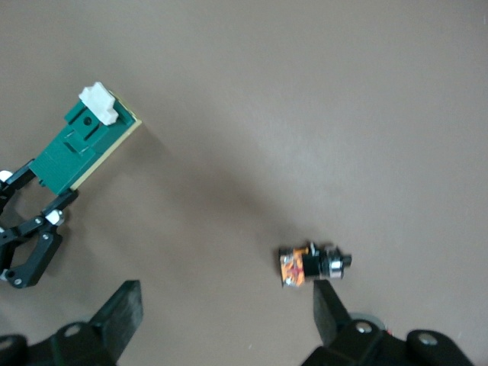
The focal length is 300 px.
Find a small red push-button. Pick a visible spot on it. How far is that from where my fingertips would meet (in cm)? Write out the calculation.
Where the fingertips would meet: at (226, 291), depth ≈ 16.4 cm
Small red push-button: at (312, 264), depth ≈ 31.0 cm
Ahead = object depth − fingertip depth = 31.0 − 16.4 = 14.6 cm
Right of the fingertips ≈ 8.0 cm
Down from the fingertips ≈ 2.4 cm
Distance = √(ahead² + right² + down²) = √(14.6² + 8.0² + 2.4²) = 16.8 cm
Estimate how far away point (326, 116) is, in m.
0.323
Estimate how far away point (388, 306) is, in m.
0.340
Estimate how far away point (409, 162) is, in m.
0.324
